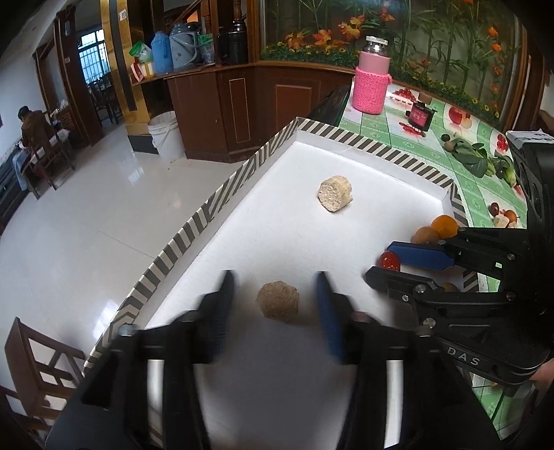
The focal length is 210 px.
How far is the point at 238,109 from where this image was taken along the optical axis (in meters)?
1.27

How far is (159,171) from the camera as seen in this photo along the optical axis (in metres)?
1.55

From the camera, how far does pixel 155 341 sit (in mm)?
66

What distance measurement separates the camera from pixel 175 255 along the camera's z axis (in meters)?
0.13

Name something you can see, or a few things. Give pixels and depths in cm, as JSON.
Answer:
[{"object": "tray", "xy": [207, 215], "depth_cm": 15.1}]

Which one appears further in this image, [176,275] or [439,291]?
[176,275]

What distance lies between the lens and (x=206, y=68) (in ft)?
3.34

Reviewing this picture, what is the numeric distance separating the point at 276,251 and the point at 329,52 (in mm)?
1323

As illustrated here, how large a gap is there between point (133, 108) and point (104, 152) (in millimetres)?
1020

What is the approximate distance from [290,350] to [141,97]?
2019 millimetres

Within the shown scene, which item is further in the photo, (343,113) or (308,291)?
(343,113)

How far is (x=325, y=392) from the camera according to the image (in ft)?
0.34

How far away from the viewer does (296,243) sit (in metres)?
0.17

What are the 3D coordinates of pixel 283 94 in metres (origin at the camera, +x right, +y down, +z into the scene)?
(0.056, -0.840, 1.179)

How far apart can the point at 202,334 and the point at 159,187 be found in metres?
1.62

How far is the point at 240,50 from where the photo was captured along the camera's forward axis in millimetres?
963

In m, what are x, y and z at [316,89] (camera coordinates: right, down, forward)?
(0.257, -0.828, 1.089)

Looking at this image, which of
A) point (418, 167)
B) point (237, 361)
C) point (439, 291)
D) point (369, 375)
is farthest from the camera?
point (418, 167)
